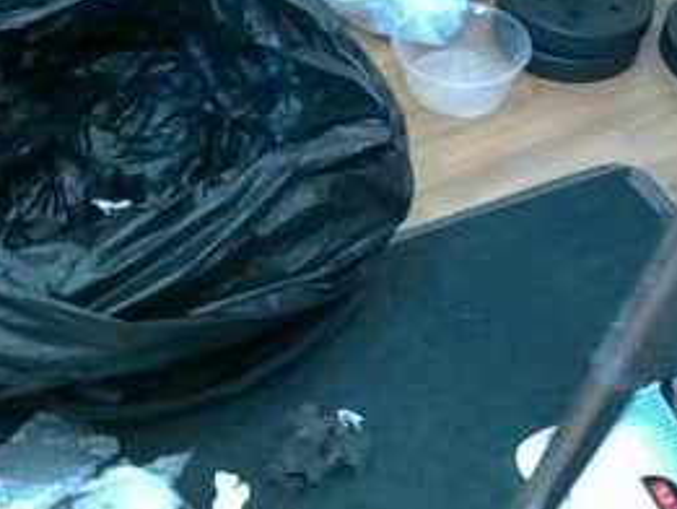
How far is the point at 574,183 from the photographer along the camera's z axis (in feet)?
3.924

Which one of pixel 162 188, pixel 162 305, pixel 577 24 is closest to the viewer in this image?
pixel 162 305

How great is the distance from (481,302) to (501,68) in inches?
15.14

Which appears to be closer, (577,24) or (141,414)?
(141,414)

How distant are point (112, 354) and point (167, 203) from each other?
0.139 m

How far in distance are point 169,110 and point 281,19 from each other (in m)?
0.178

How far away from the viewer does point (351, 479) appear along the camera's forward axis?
0.929 meters

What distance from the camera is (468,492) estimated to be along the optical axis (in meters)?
0.918

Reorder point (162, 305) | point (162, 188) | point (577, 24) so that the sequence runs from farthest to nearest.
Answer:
point (577, 24)
point (162, 188)
point (162, 305)

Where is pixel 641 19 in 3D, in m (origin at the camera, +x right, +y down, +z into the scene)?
(0.379, -0.291, 1.311)

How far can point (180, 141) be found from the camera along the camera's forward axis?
1103 millimetres

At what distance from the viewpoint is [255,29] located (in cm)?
102.2

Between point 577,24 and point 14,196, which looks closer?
point 14,196

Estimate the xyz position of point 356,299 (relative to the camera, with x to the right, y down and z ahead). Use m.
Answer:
(0.020, 0.047, 1.061)

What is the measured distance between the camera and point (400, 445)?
95.3cm

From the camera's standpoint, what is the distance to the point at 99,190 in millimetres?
1050

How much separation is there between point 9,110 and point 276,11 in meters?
0.260

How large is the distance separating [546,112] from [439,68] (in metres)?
0.145

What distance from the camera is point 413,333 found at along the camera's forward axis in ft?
3.421

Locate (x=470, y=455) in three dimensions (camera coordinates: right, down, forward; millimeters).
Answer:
(122, 185, 945)

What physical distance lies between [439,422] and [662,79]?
62.1 centimetres

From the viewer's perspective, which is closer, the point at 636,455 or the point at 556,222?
the point at 636,455

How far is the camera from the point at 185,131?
43.64 inches
